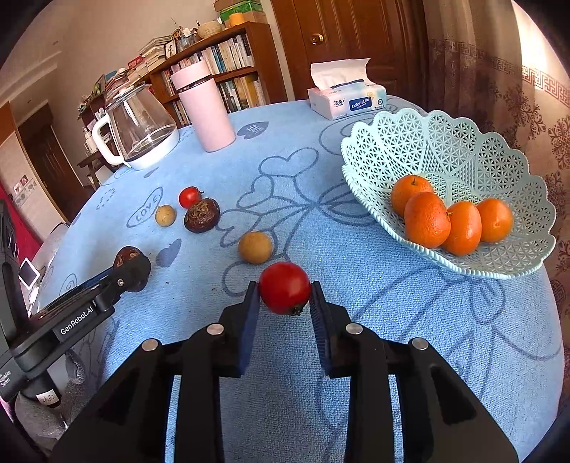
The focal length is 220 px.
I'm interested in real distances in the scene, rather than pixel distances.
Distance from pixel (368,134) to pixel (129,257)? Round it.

About 10 inches.

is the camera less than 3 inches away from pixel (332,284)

No.

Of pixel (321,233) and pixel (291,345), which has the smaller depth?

Pixel (291,345), it seems.

